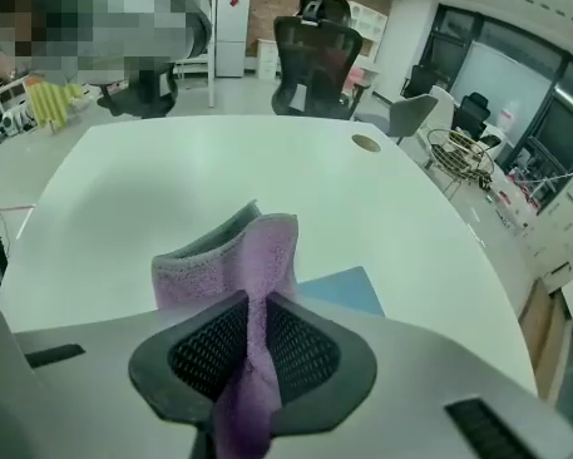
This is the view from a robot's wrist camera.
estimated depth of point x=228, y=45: 2.195 m
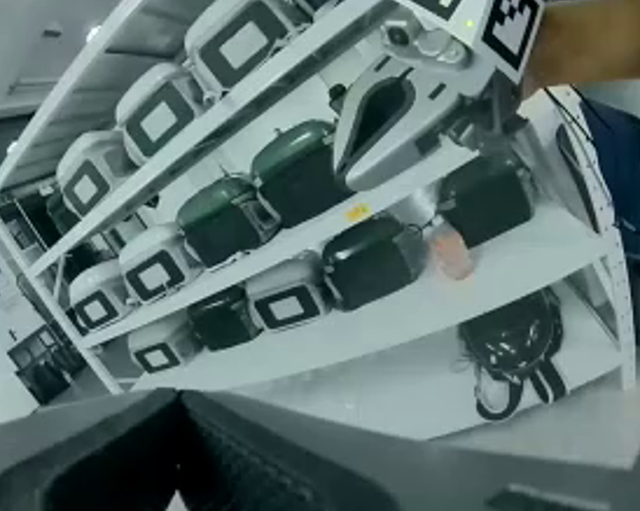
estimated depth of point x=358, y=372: 1.670 m
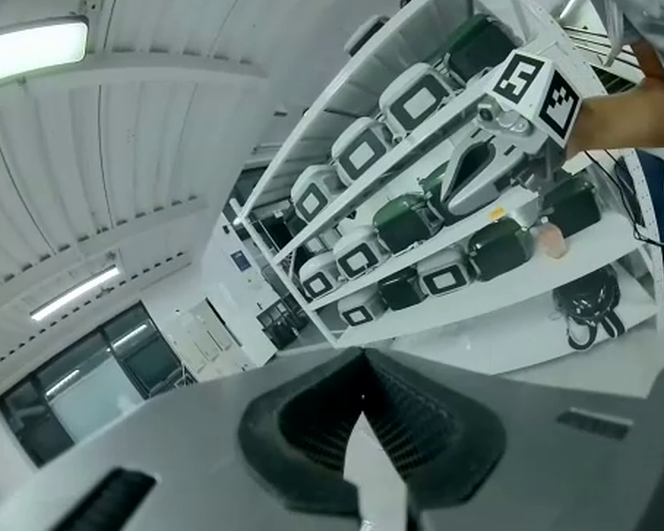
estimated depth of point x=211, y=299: 4.123 m
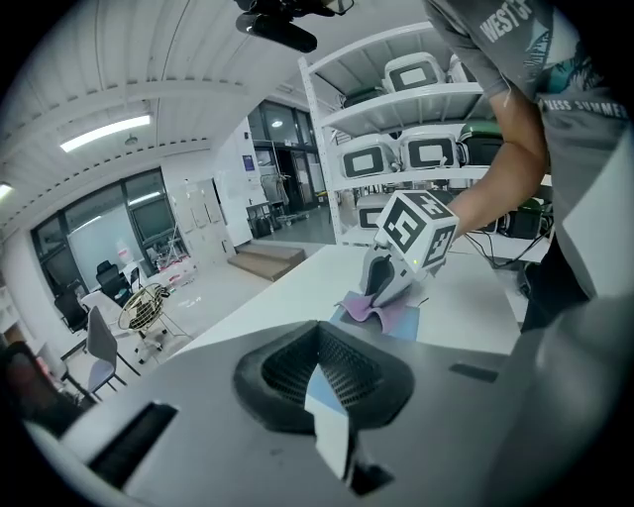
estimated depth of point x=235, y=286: 2.025 m
